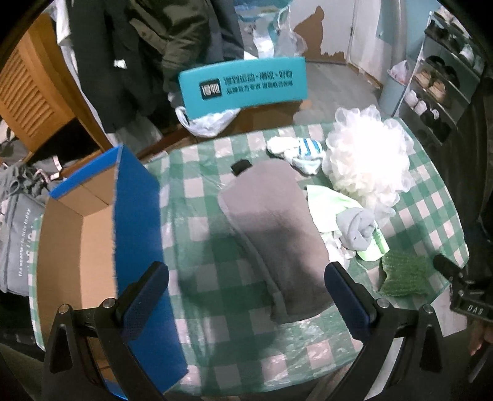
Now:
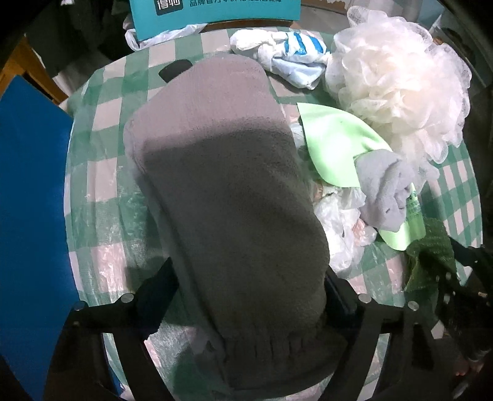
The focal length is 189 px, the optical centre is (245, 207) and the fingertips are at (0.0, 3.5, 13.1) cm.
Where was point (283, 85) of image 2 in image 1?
[299, 173]
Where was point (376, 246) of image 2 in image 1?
[358, 262]
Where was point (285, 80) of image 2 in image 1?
[300, 170]
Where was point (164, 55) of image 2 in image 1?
[224, 149]
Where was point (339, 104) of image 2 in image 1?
[330, 181]
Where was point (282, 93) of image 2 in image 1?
[299, 178]
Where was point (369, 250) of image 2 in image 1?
[353, 264]
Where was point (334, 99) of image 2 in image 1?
[327, 178]
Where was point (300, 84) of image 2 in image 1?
[308, 172]
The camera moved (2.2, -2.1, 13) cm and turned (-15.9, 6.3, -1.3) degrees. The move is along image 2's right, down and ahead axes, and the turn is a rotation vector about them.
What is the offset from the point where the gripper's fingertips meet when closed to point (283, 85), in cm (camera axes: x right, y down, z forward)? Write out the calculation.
In image 1: (299, 173)
Lens distortion: too large to triangulate
Estimated depth ≈ 15.4 cm
Right of the camera ≈ 3.7 cm
Down from the camera ≈ -11.9 cm
From the fingertips = (right, down, depth) - fingertips = (3.7, -11.9, 15.4) - (0.0, 3.5, 13.1) = (3.7, -15.4, 2.3) cm
If I closed now, would that point be between the fingertips? no
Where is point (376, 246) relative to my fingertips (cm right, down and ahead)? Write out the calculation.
In image 1: (358, 262)
Lens distortion: large, but it mostly cancels out here
Corrected for the turn = (358, 262) rotated by (15.9, -6.3, 1.3) degrees = (327, 209)
Shift in x = 327 - 376 = -49 px
Pixels from centre = 327 - 245 = 82 px
Depth = (focal length * move right - pixels from centre * move ahead) / shift = (189 * 2.2 - 82 * 13) / (-49) = (415.8 - 1066) / (-49) = -650.2 / (-49) = 13.3 cm
Right of the camera ≈ 11.4 cm
Down from the camera ≈ 3.4 cm
From the fingertips = (right, down, depth) - fingertips = (11.4, 3.4, 13.3) - (0.0, 3.5, 13.1) = (11.4, -0.1, 0.2) cm
If I closed now, would that point be between the fingertips? no
